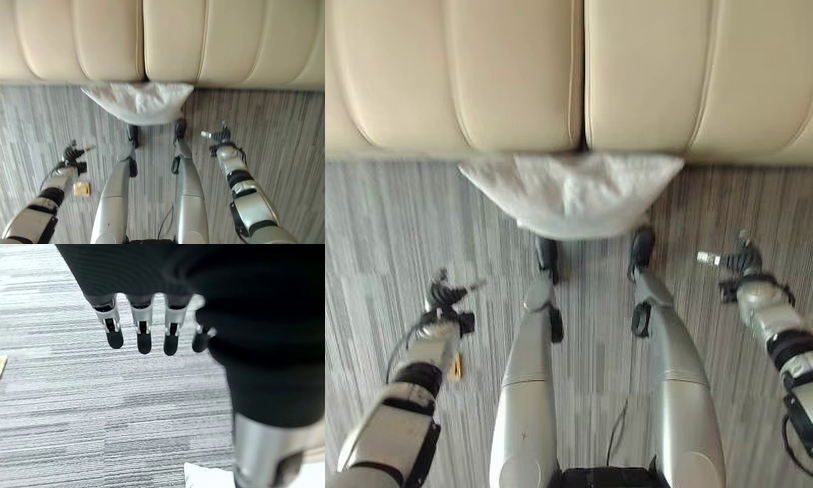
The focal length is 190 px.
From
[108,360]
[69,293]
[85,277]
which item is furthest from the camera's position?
[69,293]

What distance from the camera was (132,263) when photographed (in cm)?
6.6

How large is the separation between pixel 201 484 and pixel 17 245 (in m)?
1.09

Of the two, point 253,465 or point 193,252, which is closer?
point 193,252

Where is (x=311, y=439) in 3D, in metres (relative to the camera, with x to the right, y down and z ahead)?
(0.228, 0.113, 0.273)

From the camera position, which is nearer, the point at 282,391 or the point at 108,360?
the point at 282,391

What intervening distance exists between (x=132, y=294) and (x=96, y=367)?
475 mm

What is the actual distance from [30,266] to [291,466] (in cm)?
97.9

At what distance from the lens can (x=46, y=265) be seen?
2.549 ft

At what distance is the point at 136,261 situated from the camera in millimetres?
64

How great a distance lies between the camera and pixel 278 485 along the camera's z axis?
83mm

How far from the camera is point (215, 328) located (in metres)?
0.06

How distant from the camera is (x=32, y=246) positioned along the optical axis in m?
0.83

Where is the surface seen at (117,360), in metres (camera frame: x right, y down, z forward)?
(-0.126, -0.014, 0.538)

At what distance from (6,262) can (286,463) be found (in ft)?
3.49

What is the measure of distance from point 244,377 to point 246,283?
30 millimetres

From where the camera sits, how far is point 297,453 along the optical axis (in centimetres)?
7.4

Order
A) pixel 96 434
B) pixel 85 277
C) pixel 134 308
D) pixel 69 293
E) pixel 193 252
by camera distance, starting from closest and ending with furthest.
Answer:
pixel 193 252, pixel 85 277, pixel 134 308, pixel 96 434, pixel 69 293

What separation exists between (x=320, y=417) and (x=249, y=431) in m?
0.03

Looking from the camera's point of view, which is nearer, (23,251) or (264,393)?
(264,393)

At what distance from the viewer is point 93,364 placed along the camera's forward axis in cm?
53.2

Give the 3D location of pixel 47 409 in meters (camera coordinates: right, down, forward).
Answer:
(-0.271, 0.104, 0.462)

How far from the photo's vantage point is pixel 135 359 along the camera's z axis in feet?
1.76
